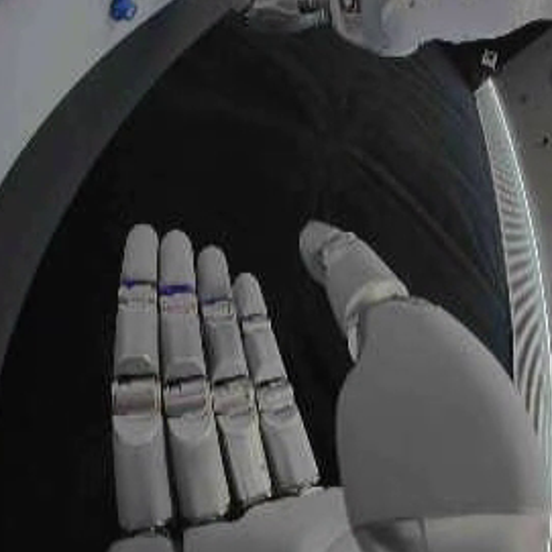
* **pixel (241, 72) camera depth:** 91cm.
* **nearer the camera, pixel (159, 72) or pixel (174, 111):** Pixel (159, 72).
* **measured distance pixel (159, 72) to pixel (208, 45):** 68cm.
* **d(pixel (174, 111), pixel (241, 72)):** 29cm.
